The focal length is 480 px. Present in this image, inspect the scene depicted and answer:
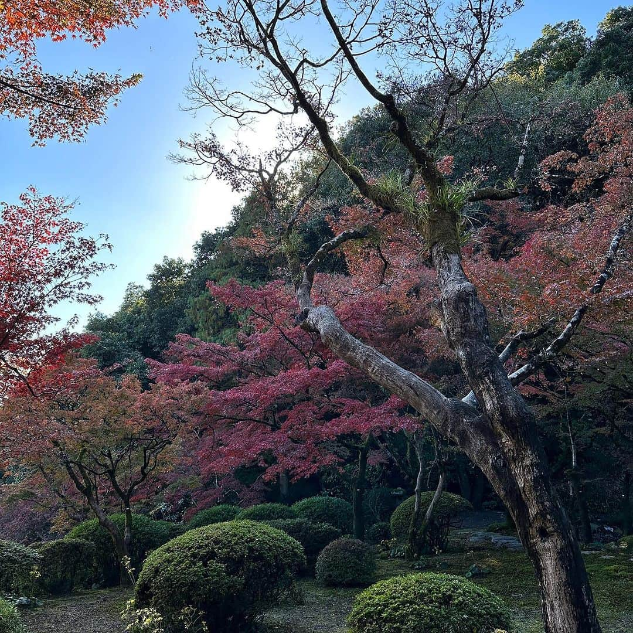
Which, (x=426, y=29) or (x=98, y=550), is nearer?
(x=426, y=29)

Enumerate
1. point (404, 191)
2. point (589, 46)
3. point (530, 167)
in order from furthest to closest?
point (589, 46)
point (530, 167)
point (404, 191)

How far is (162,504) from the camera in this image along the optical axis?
9.73 meters

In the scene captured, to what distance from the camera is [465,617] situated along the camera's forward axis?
2.93 m

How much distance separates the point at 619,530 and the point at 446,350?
574 centimetres

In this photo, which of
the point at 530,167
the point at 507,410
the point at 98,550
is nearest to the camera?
the point at 507,410

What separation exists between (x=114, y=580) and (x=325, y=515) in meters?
3.52

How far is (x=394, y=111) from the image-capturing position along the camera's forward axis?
3.86 m

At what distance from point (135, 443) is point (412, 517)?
15.6ft

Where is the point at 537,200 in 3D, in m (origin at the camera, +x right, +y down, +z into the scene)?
(6.27, -3.31, 13.68)

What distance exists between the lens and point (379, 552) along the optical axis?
27.0ft

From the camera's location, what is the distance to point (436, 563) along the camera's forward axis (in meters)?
6.88

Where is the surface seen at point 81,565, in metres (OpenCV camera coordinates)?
(-3.66, 3.88, 7.50)

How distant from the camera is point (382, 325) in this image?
8.73 meters

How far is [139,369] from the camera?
15234 millimetres

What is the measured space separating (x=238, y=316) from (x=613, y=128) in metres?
10.3

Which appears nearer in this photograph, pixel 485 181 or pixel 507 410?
pixel 507 410

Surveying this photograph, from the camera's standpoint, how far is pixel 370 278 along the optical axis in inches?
363

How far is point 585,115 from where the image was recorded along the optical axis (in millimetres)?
13523

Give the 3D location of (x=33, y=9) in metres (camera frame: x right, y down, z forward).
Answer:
(-2.72, -2.96, 4.63)

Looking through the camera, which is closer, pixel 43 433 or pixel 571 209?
pixel 43 433

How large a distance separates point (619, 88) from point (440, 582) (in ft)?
51.9

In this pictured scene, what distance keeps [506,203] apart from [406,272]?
17.4 feet
